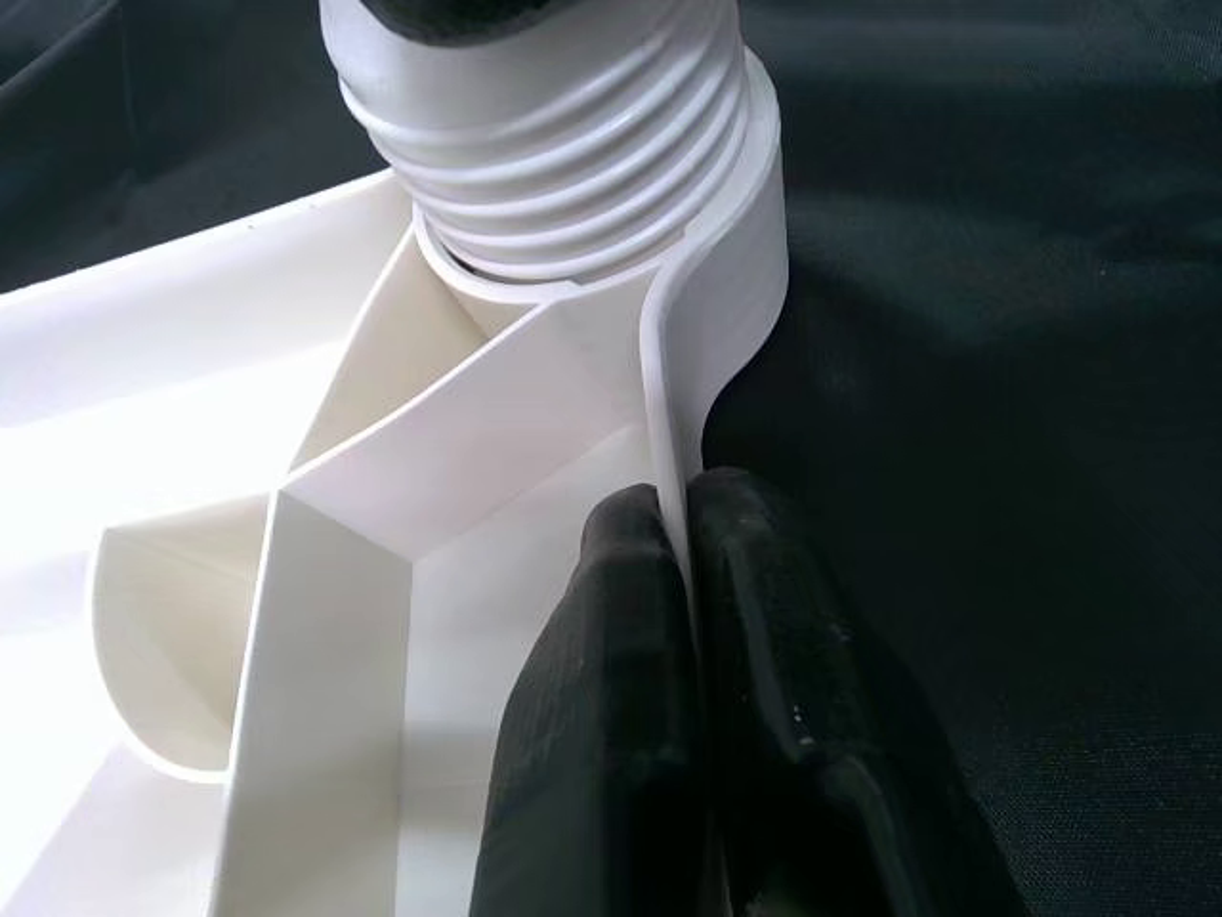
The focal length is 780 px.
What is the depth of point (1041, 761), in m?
0.10
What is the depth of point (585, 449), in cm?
14.1
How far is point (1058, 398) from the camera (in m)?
0.12
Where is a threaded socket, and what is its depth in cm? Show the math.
Position in the image: (571, 172)
Edge pixels: (373, 142), (741, 142)
Size in the image = 741 - 373 = 368 px
Actual size ≈ 4.7 cm
Depth = focal length · actual size / size in the image = 780 · 4.7 / 368 = 10.0 cm
